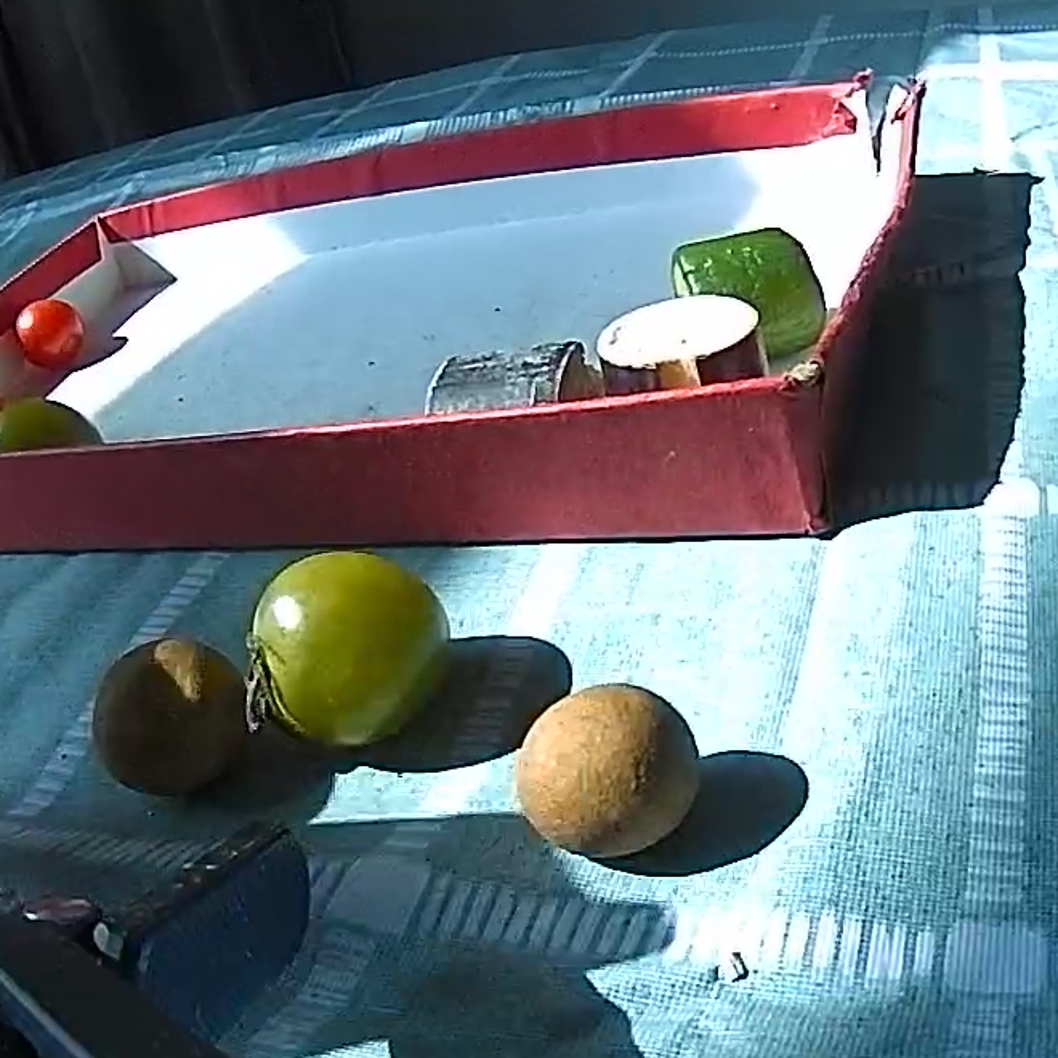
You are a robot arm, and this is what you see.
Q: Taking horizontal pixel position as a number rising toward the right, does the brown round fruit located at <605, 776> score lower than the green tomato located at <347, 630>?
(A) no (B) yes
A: (A)
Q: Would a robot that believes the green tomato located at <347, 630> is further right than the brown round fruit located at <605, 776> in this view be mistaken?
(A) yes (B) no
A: (A)
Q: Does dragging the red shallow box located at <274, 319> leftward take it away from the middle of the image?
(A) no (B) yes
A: (B)
